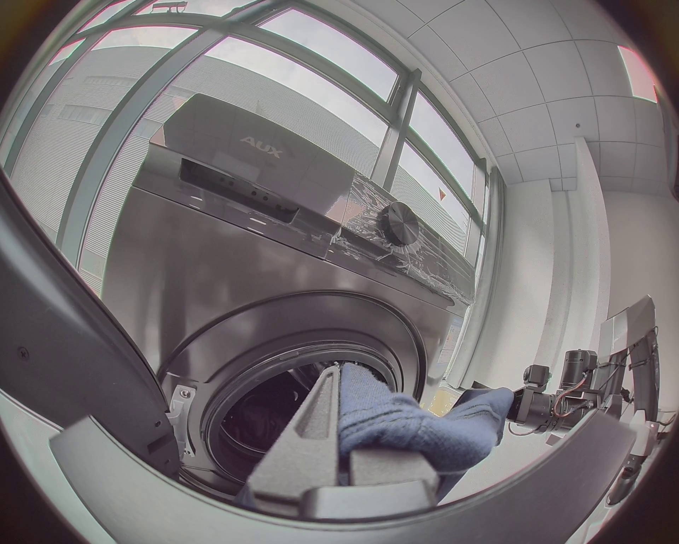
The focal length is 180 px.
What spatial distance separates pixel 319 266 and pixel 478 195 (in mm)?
2588

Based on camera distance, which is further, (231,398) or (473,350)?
(473,350)

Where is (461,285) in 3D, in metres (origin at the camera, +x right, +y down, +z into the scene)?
(0.245, 0.029, 0.324)

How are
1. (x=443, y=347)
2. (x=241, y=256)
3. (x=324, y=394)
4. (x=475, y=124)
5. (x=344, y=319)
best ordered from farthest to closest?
(x=475, y=124), (x=443, y=347), (x=344, y=319), (x=241, y=256), (x=324, y=394)

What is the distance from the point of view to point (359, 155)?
43.71 inches

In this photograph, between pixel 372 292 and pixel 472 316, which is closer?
pixel 372 292

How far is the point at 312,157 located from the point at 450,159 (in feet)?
6.92

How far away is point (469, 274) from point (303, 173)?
383 millimetres

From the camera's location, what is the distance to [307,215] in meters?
0.17

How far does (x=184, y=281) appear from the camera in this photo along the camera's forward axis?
0.444ft

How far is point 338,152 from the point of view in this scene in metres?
1.04

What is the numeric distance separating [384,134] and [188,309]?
5.137 ft

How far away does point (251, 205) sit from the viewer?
155mm

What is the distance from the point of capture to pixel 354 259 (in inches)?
8.11

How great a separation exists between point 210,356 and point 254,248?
121mm

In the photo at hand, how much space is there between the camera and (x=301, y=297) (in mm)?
191

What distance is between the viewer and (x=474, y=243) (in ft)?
5.94

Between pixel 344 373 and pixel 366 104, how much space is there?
159.0 cm

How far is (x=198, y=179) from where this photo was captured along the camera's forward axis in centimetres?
13.0

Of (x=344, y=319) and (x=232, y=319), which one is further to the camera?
(x=344, y=319)

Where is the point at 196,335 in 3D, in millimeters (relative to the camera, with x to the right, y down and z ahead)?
(-138, 62, 145)

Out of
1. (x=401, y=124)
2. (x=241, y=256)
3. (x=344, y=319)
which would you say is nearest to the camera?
(x=241, y=256)

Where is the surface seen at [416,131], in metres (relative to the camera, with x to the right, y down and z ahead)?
(0.673, -1.201, 1.271)
